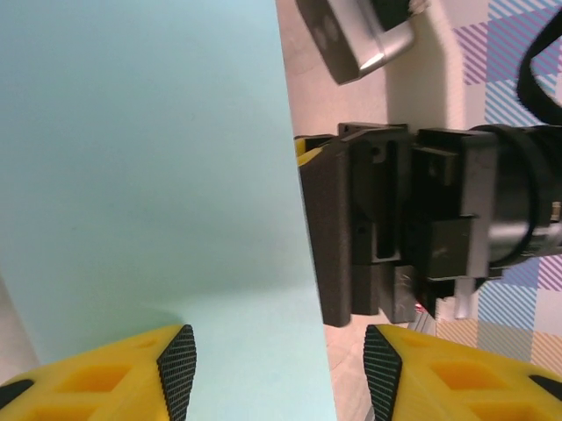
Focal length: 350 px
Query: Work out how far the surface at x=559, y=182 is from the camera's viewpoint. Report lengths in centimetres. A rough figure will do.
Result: roughly 12 cm
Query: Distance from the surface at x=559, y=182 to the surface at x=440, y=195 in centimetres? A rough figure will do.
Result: roughly 6 cm
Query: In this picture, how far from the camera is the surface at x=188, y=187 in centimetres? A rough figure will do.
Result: roughly 8 cm
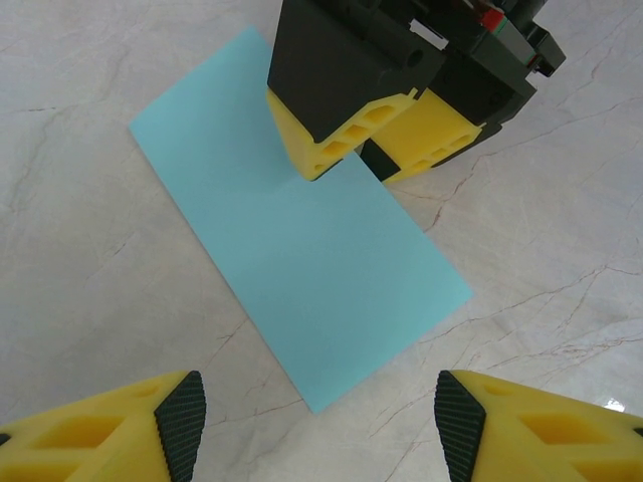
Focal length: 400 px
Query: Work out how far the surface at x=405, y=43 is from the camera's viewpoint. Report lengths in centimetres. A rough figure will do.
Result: roughly 12 cm
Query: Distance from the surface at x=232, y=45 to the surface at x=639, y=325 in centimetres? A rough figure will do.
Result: roughly 28 cm
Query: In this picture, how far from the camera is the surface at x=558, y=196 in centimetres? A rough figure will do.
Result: roughly 22 cm
